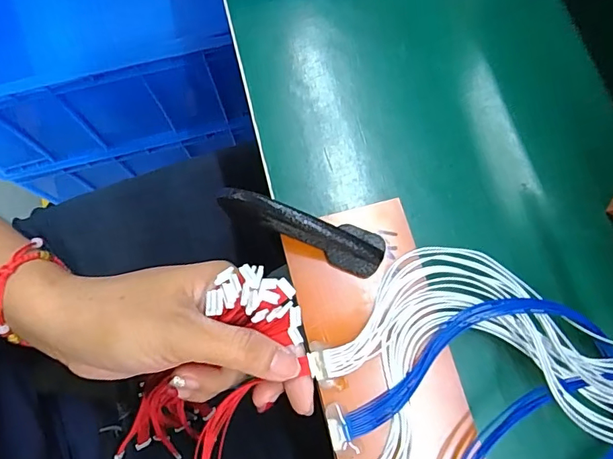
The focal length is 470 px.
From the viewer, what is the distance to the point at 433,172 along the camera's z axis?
289mm

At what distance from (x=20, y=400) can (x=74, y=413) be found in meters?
0.056

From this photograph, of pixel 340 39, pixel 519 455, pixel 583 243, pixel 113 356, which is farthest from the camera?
pixel 340 39

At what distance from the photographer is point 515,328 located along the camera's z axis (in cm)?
24.7

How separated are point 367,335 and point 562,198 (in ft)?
0.485

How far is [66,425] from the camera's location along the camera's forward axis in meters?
0.311

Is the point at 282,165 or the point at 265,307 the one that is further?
the point at 282,165

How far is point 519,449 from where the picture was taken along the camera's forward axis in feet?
0.820

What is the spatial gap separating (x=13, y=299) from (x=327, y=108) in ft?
0.678

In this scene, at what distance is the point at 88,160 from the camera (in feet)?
2.775

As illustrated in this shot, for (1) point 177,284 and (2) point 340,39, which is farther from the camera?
(2) point 340,39

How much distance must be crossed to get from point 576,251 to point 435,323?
3.87 inches

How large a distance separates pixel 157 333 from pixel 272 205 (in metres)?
0.084

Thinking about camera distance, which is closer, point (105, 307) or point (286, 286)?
point (105, 307)

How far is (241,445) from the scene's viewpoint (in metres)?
0.338

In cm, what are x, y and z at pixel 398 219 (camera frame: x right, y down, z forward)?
(5.3, -0.6, 26.9)

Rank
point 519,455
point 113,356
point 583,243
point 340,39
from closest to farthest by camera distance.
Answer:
point 113,356 → point 519,455 → point 583,243 → point 340,39

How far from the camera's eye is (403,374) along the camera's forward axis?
24.6 centimetres

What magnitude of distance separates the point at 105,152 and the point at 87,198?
0.387 m

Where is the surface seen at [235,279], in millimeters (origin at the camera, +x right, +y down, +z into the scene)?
(-36, 25, 239)

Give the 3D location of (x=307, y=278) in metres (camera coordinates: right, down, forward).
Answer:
(0.001, 0.031, 0.294)

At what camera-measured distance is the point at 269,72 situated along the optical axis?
0.991ft

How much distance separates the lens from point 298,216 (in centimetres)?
23.9
